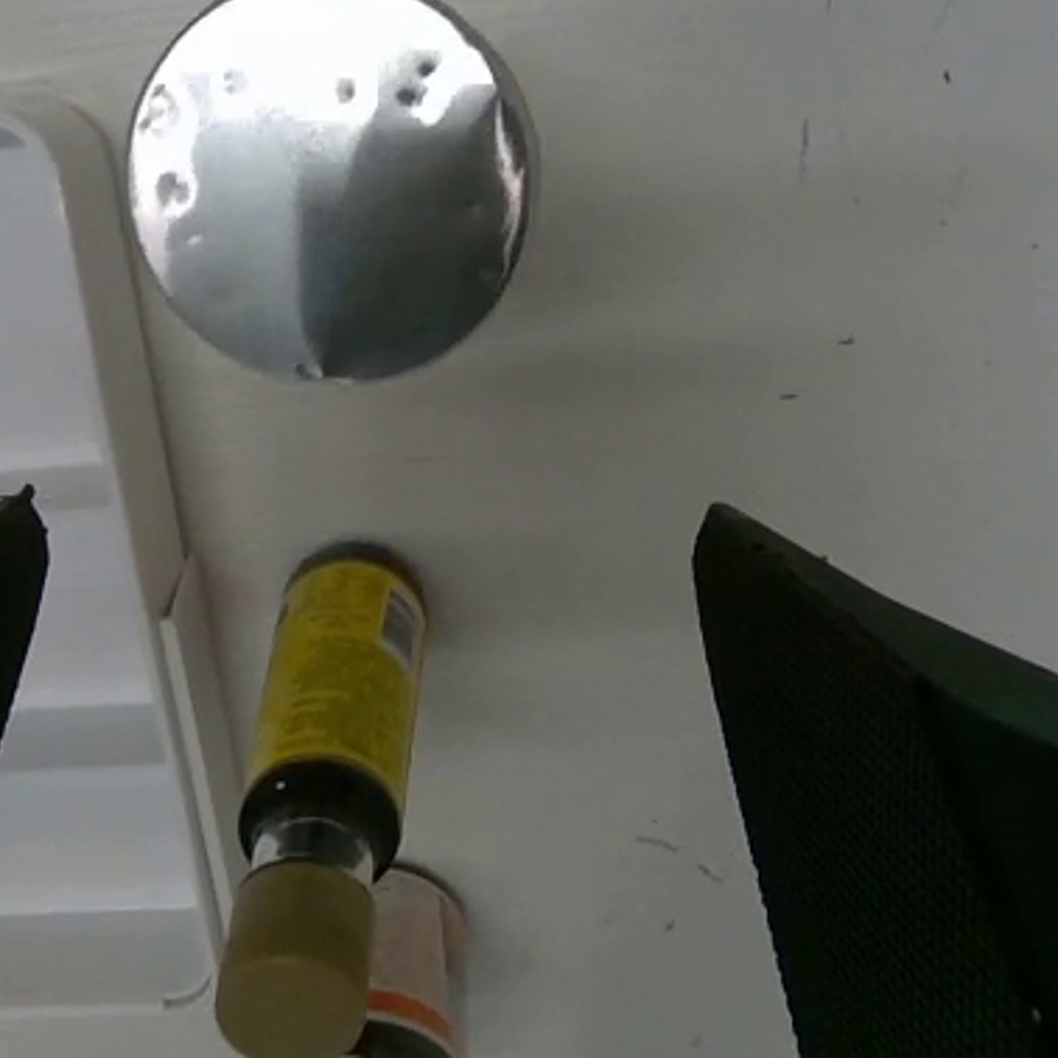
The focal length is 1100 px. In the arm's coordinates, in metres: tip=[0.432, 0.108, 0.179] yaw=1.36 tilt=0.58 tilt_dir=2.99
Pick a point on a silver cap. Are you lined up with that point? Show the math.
Silver cap: pixel (334, 141)
Going straight down, the gripper lands at: (415, 284)
Error right in the image: about -0.006 m
Error up in the image: about 0.050 m
Image right, in the arm's axes = (cos(yaw), sin(yaw)) = (cos(1.36), sin(1.36)) = (0.209, 0.978)
Image up, in the arm's axes = (-sin(yaw), cos(yaw)) = (-0.978, 0.209)
Move = error right * image right + error up * image up = -0.006 * (0.209, 0.978) + 0.050 * (-0.978, 0.209) = (-0.050, 0.005) m
New position = tip + move = (0.432, 0.108) + (-0.050, 0.005) = (0.382, 0.113) m
Length of the move = sqrt((-0.050)^2 + 0.005^2) = 0.050 m
Lined up (within 0.02 m)? 0.050 >= 0.02, so no
